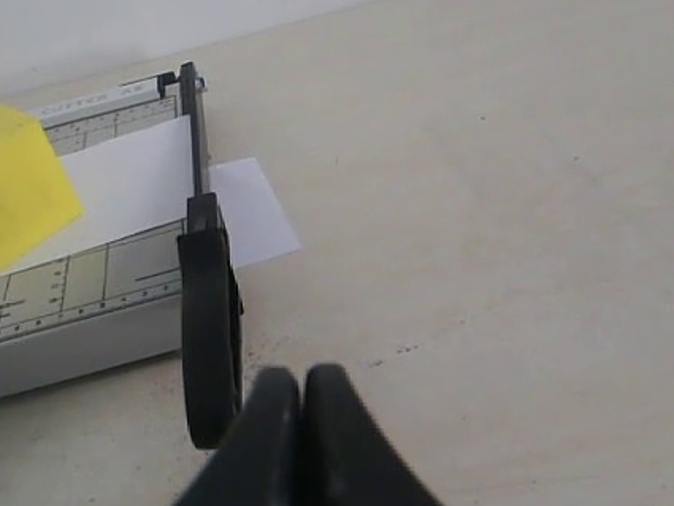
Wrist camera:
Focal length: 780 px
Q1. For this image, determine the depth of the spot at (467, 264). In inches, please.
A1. 15.4 in or so.

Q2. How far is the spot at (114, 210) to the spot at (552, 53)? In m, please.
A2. Looks like 0.310 m.

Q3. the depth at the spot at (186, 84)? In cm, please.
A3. I'd estimate 51.6 cm.

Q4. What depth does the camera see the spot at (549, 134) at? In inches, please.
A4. I'd say 18.2 in.

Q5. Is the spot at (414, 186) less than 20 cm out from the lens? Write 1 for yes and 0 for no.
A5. 0

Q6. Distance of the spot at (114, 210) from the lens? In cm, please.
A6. Around 42.1 cm.

